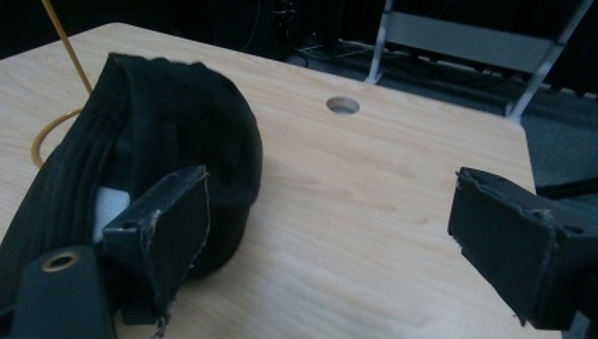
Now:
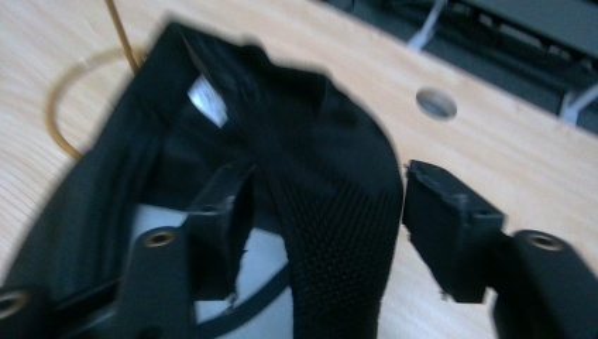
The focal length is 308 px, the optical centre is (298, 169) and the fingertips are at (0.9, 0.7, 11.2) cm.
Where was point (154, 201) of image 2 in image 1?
[111, 184]
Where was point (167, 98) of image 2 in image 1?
[115, 111]
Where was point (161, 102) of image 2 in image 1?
[111, 114]
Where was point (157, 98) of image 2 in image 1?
[108, 111]
